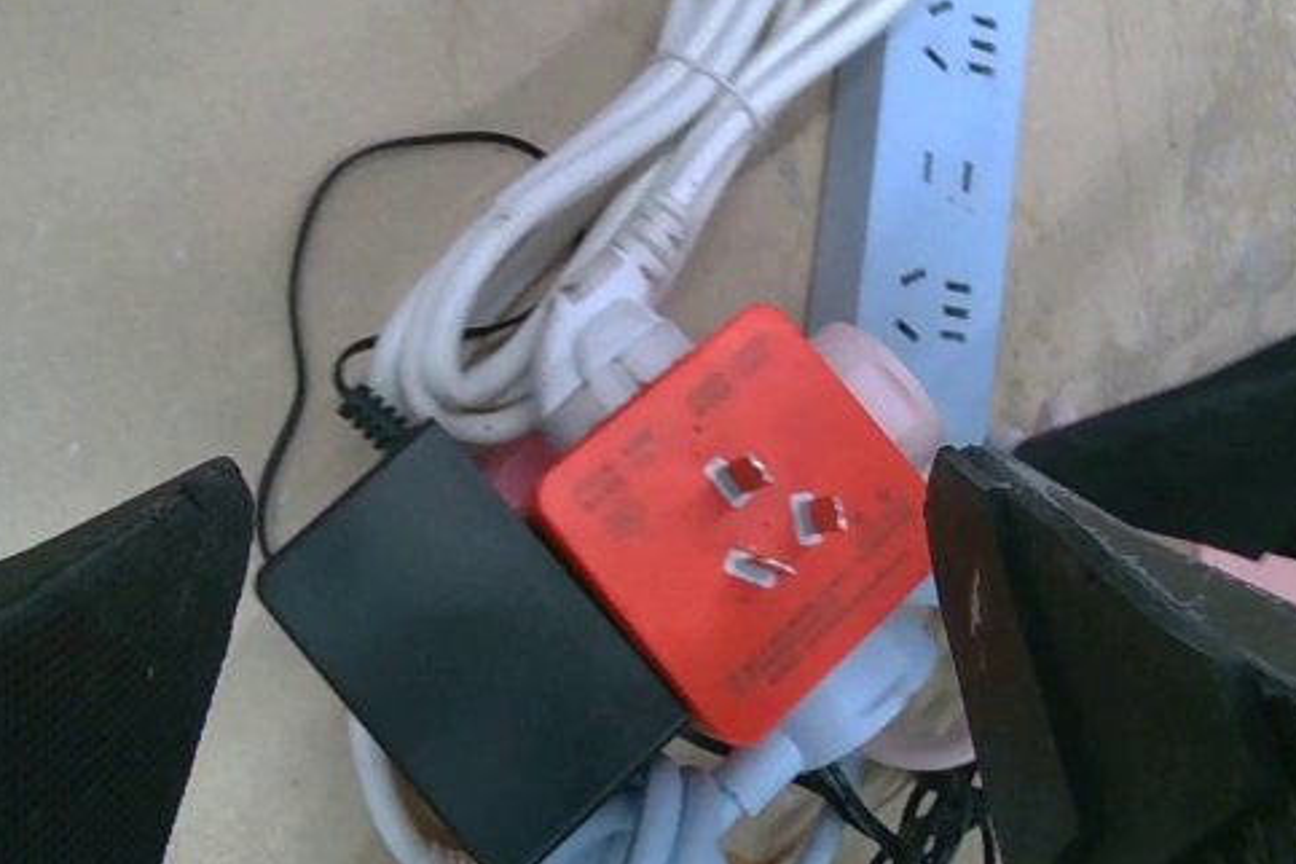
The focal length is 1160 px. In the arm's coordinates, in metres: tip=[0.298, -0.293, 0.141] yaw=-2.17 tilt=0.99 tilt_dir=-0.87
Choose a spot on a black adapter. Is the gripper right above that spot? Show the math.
Black adapter: pixel (462, 645)
Where the gripper would land: (460, 438)
Offset right in the picture ≈ -0.004 m
Offset up in the picture ≈ -0.034 m
Picture right, in the arm's axes = (cos(yaw), sin(yaw)) = (cos(-2.17), sin(-2.17)) = (-0.564, -0.826)
Picture up, in the arm's axes = (-sin(yaw), cos(yaw)) = (0.826, -0.564)
Move = offset right · picture right + offset up · picture up = -0.004 · (-0.564, -0.826) + (-0.034) · (0.826, -0.564) = (-0.026, 0.022) m
New position = tip + move = (0.298, -0.293) + (-0.026, 0.022) = (0.272, -0.271) m
Length of the move = √((-0.026)² + 0.022²) = 0.034 m
Lined up (within 0.02 m)? 0.034 ≥ 0.02, so no
